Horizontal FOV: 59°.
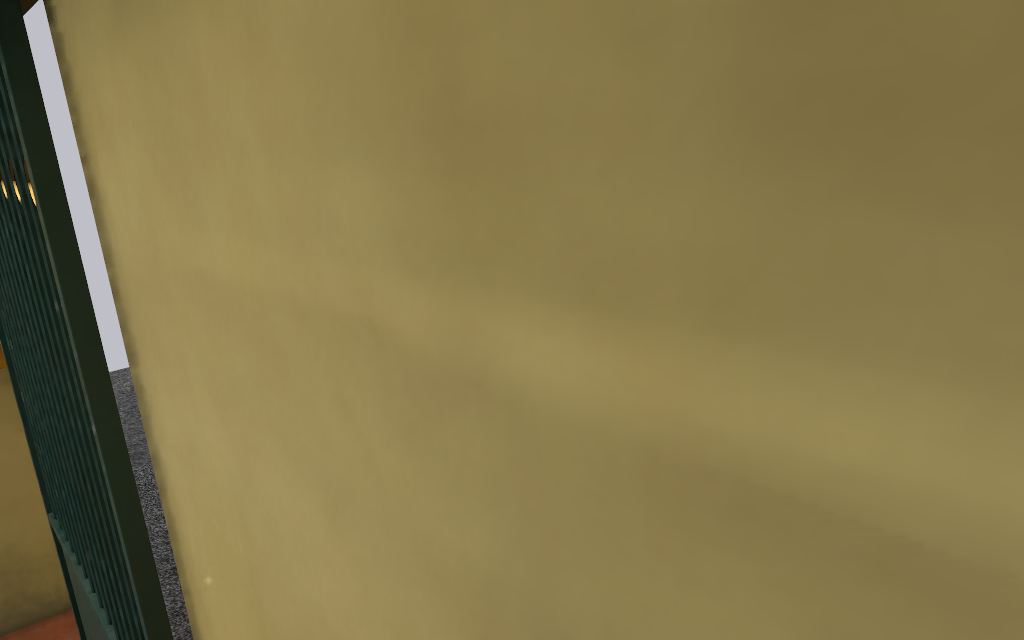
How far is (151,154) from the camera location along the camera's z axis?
1082mm

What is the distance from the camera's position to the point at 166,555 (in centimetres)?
437.0

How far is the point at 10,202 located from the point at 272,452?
1.22 m

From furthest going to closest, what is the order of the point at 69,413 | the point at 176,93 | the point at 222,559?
the point at 69,413 → the point at 222,559 → the point at 176,93

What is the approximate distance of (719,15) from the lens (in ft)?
1.12

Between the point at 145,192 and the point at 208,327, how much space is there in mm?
224

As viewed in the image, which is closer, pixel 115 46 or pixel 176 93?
pixel 176 93

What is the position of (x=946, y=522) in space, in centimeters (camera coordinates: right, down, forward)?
(14.9, 6.9, 31.3)

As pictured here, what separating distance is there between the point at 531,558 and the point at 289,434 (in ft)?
1.36

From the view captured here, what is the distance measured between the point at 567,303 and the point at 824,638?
0.635 feet

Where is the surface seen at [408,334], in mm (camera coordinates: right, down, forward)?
(-71, 10, 625)

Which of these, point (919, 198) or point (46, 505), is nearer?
point (919, 198)

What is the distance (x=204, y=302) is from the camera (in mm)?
1045

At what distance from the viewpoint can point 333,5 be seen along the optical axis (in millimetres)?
599

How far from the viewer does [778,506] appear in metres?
0.38

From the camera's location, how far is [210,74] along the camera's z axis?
2.744ft

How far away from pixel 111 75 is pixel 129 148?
0.09 metres

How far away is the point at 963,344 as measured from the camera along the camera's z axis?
0.29 m

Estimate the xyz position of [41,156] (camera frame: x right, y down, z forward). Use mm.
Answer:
(-714, -248, 1384)

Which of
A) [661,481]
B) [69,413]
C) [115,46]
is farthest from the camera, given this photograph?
[69,413]

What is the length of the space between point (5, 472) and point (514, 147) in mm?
3952

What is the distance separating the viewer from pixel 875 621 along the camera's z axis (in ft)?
1.15

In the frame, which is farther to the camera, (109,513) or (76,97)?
(109,513)
